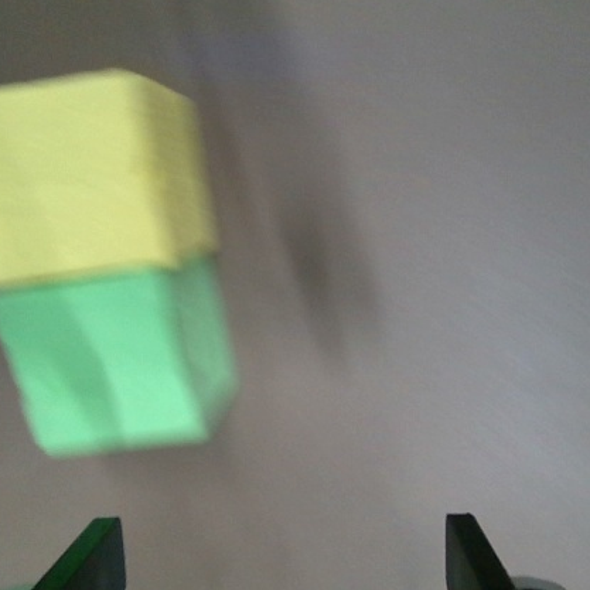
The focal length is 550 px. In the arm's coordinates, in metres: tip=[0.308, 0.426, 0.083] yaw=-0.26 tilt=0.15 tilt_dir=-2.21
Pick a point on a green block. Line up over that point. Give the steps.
Green block: at (122, 358)
Going straight down, the gripper lands at: (306, 407)
Error right in the image ≈ -0.056 m
Error up in the image ≈ 0.042 m
Image right, in the arm's axes = (cos(yaw), sin(yaw)) = (cos(-0.26), sin(-0.26)) = (0.966, -0.257)
Image up, in the arm's axes = (-sin(yaw), cos(yaw)) = (0.257, 0.966)
Move = error right · image right + error up · image up = -0.056 · (0.966, -0.257) + 0.042 · (0.257, 0.966) = (-0.043, 0.055) m
Target = tip + move = (0.308, 0.426) + (-0.043, 0.055) = (0.265, 0.481) m
Length of the move = √((-0.043)² + 0.055²) = 0.070 m
Lined up already (within 0.02 m)? 0.070 ≥ 0.02, so no
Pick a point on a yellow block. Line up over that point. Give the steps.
Yellow block: at (78, 170)
Going straight down, the gripper lands at: (306, 407)
Error right in the image ≈ -0.064 m
Error up in the image ≈ 0.103 m
Image right, in the arm's axes = (cos(yaw), sin(yaw)) = (cos(-0.26), sin(-0.26)) = (0.966, -0.257)
Image up, in the arm's axes = (-sin(yaw), cos(yaw)) = (0.257, 0.966)
Move = error right · image right + error up · image up = -0.064 · (0.966, -0.257) + 0.103 · (0.257, 0.966) = (-0.035, 0.116) m
Target = tip + move = (0.308, 0.426) + (-0.035, 0.116) = (0.273, 0.542) m
Length of the move = √((-0.035)² + 0.116²) = 0.121 m
Lined up already (within 0.02 m)? 0.121 ≥ 0.02, so no
